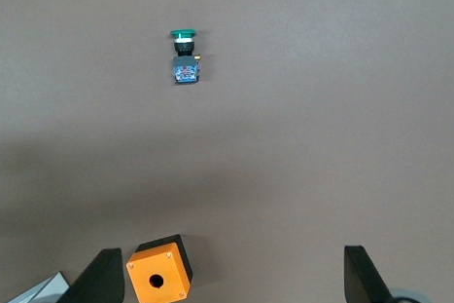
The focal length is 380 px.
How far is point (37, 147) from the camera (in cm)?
59.6
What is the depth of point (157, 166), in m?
0.600
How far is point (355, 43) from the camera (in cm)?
57.6
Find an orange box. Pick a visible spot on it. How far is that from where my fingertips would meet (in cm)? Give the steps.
Where the fingertips would meet: at (234, 253), depth ≈ 16.4 cm
Orange box: at (157, 268), depth ≈ 55.5 cm
Ahead = object depth - fingertip depth = 55.5 - 16.4 = 39.1 cm
Right of the fingertips ≈ -13.9 cm
Down from the fingertips ≈ 16.5 cm
Total distance = √(ahead² + right² + down²) = √(39.1² + (-13.9)² + 16.5²) = 44.7 cm
